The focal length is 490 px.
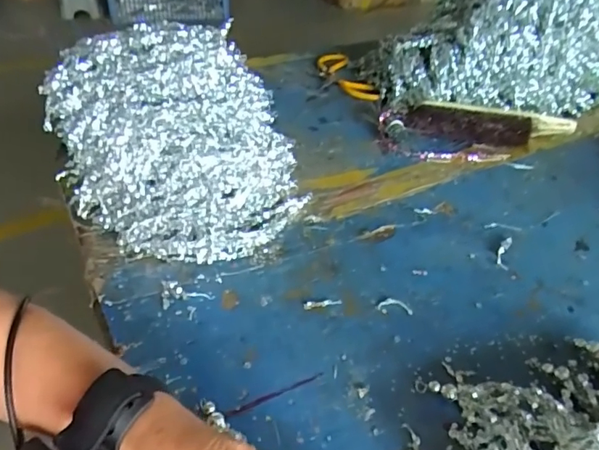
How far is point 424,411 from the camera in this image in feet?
1.209

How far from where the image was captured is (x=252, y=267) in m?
0.490

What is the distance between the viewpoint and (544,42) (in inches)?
29.11

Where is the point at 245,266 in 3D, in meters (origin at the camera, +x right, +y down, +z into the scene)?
(-0.054, 0.041, 0.490)

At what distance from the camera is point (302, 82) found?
0.852 m

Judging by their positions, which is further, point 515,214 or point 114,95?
point 515,214

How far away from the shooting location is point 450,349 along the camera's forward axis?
417 millimetres

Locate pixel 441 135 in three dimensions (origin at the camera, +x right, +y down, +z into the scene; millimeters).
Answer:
(201, -126, 694)

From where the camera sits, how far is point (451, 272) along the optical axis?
1.624 feet

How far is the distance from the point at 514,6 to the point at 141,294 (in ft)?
2.191

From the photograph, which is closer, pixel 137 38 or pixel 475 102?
pixel 137 38

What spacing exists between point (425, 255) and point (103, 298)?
0.317 m

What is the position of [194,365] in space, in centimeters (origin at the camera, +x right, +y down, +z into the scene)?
(-8.3, 11.2, 39.1)

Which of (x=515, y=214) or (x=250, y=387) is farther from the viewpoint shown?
(x=515, y=214)

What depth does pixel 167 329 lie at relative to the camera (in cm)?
42.0

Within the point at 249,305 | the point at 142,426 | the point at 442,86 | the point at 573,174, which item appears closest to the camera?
the point at 142,426

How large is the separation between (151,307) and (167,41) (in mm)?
261

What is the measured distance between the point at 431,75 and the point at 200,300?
0.509 meters

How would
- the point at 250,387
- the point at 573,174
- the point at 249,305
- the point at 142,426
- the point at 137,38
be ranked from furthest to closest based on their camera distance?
the point at 573,174 → the point at 137,38 → the point at 249,305 → the point at 250,387 → the point at 142,426

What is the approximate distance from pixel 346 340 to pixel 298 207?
0.187m

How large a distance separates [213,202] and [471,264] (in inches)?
10.63

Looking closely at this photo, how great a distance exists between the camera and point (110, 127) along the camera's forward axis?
46.1cm

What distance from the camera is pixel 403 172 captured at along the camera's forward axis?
25.19 inches
